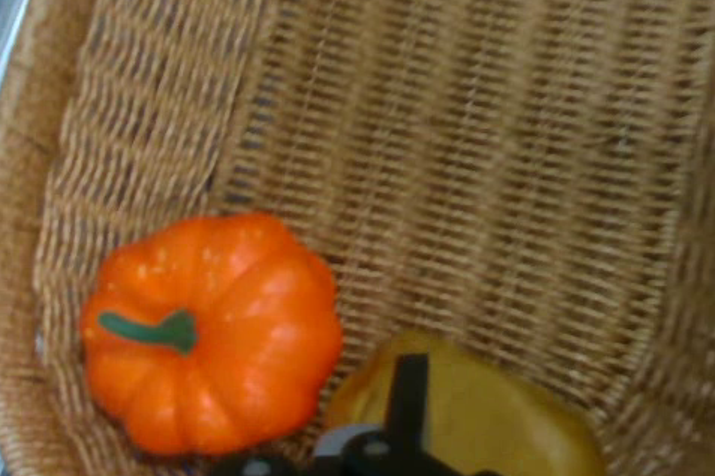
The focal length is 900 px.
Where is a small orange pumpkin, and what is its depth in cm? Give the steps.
Location: (213, 327)
Opposite edges: (83, 350), (339, 322)
Size in the image = √((339 - 83)² + (350 - 322)²) = 258 px
Actual size ≈ 7.9 cm
Depth = focal length × actual size / size in the image = 900 × 7.9 / 258 = 27.6 cm
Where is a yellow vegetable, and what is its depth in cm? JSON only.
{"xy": [498, 422], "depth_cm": 26.3}
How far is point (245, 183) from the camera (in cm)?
34.4
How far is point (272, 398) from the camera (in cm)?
27.9
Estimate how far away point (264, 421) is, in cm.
28.0
